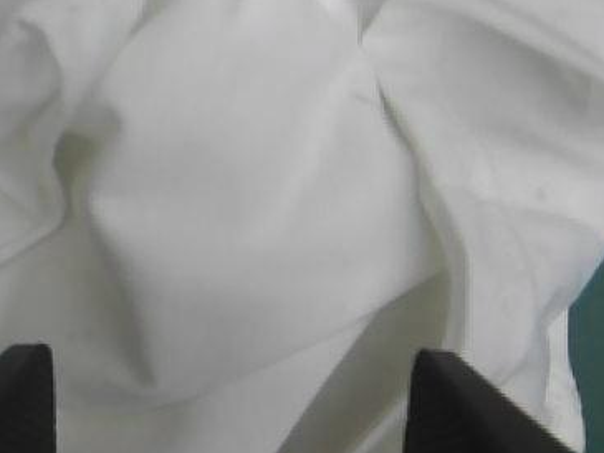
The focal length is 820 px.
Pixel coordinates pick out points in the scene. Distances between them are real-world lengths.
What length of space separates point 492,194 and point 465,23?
0.131 ft

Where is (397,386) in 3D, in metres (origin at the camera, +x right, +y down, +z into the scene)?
(0.023, 0.038, 0.203)

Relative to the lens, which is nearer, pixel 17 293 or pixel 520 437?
pixel 520 437

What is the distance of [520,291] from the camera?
0.186 meters

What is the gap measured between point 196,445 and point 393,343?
0.052 metres

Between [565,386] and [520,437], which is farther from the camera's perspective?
[565,386]

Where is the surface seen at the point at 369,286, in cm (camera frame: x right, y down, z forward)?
(1.5, 1.4, 18.9)

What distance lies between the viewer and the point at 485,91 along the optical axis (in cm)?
19.6

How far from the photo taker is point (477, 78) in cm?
19.6

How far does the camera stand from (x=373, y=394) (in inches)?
8.01

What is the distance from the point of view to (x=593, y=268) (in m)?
0.201

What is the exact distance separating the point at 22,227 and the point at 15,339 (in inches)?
1.13

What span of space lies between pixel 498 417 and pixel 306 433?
0.364 feet

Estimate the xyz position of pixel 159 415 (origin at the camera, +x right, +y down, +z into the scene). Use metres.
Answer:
(-0.034, 0.045, 0.192)

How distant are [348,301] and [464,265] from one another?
0.088 feet

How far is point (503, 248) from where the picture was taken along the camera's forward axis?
0.188 m

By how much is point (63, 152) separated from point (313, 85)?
0.065 metres

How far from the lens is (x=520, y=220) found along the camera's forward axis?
19.3 cm

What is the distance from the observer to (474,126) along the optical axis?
7.75 inches

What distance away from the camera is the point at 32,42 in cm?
18.9
